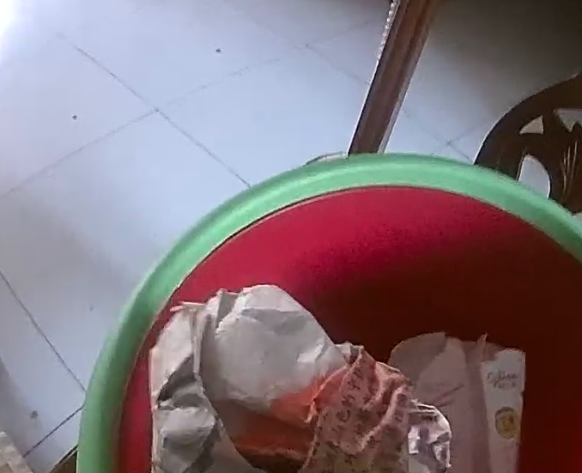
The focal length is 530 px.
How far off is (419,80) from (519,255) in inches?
62.99

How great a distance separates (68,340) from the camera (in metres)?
0.984

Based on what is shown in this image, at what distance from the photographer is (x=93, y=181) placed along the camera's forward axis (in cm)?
124.4

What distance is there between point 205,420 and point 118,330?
0.090 meters

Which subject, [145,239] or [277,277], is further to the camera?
[145,239]

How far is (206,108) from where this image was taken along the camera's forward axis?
1451 millimetres

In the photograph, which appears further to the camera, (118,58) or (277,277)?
(118,58)

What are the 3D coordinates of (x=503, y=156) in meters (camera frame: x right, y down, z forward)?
(0.172, -0.072, 0.410)

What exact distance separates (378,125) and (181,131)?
1009mm

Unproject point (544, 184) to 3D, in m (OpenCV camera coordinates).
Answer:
(0.213, -0.053, 0.414)

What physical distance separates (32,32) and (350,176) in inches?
74.61

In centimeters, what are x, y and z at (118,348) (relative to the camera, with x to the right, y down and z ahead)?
(-5.4, 3.3, 15.7)

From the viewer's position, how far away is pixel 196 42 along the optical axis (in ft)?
5.456

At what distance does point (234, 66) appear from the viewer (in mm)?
1597

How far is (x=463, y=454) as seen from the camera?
0.232 m

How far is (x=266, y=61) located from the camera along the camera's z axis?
163.2 centimetres

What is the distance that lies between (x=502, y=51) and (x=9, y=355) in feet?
6.588

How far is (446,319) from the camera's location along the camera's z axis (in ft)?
0.889

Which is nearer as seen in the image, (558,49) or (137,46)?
(137,46)

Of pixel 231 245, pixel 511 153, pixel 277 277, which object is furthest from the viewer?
pixel 511 153

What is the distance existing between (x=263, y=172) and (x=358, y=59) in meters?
0.654

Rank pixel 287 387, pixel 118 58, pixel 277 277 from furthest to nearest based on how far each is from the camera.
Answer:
pixel 118 58 > pixel 277 277 > pixel 287 387

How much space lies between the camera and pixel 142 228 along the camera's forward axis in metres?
1.171
